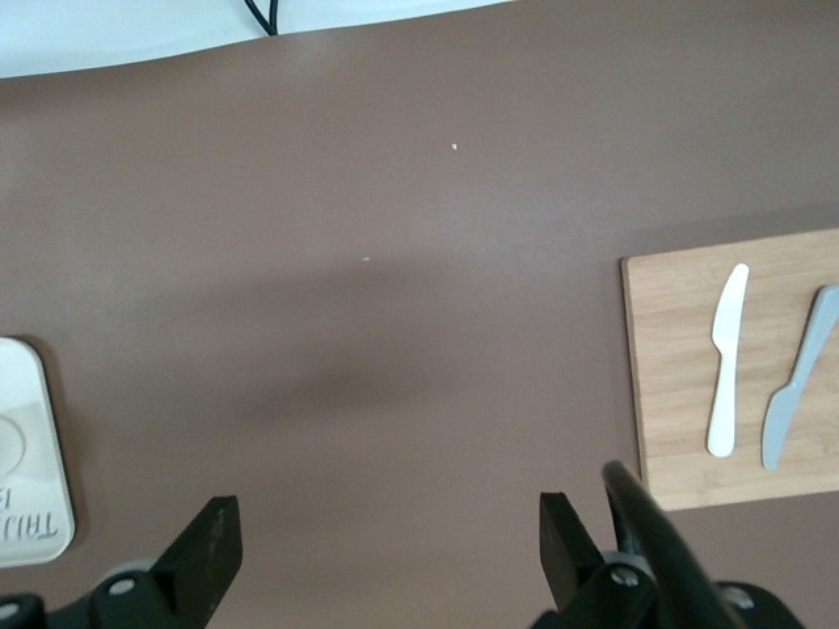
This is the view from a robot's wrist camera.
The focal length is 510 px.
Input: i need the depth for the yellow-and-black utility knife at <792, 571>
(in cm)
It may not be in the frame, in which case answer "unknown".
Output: unknown
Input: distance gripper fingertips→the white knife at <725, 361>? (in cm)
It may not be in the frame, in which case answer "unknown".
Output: 39.8 centimeters
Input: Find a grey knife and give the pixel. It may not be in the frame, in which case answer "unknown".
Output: <792, 380>
